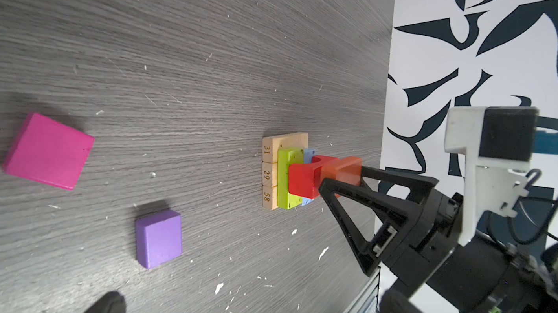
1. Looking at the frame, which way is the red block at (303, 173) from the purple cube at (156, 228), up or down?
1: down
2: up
2
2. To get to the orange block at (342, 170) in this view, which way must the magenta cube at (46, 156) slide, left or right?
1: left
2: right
2
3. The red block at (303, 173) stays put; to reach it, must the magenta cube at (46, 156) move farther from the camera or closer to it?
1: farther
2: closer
1
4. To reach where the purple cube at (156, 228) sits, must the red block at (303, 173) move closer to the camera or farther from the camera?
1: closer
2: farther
1
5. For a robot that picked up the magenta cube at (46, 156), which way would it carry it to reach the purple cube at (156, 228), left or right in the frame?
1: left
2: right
2
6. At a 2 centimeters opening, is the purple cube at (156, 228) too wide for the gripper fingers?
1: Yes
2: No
1
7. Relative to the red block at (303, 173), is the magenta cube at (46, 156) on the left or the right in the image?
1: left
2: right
1
